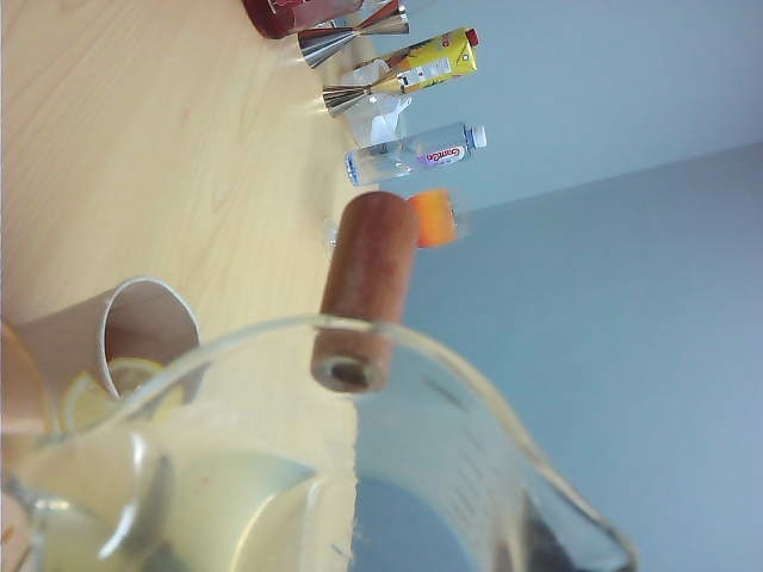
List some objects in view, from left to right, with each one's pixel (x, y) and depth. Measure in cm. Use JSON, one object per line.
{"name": "lemon slice", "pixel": [85, 403], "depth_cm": 25.0}
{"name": "lemon slice", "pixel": [128, 374], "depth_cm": 26.8}
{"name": "metal jigger", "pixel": [317, 45], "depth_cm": 85.1}
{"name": "metal jigger", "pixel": [337, 99], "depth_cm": 90.4}
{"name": "brown wooden cylinder", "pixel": [370, 273], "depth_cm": 10.5}
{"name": "glass with orange liquid", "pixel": [440, 211], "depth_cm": 74.2}
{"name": "yellow juice carton", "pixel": [447, 56], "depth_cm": 104.2}
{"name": "clear plastic water bottle", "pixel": [454, 143], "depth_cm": 87.7}

